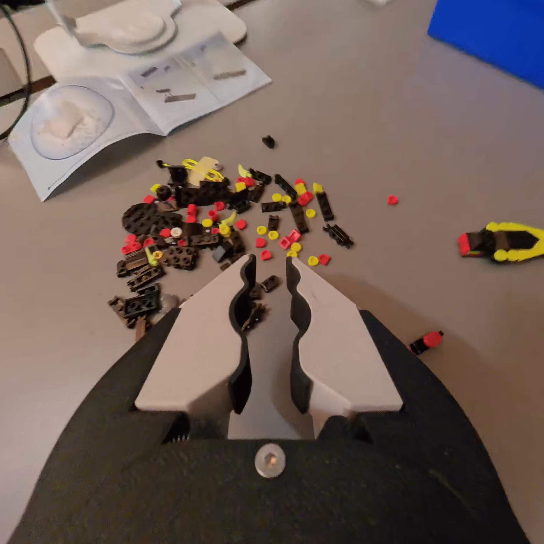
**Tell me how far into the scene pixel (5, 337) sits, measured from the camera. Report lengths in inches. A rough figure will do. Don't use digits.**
Seven inches.

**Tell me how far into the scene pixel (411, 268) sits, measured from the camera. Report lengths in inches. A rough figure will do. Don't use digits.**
Eight inches.

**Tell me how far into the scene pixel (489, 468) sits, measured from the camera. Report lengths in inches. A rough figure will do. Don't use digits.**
Two inches.

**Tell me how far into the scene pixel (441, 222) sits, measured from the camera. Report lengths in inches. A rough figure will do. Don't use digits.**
Nine inches.

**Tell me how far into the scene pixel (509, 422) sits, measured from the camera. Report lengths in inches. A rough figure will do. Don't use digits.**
Six inches.

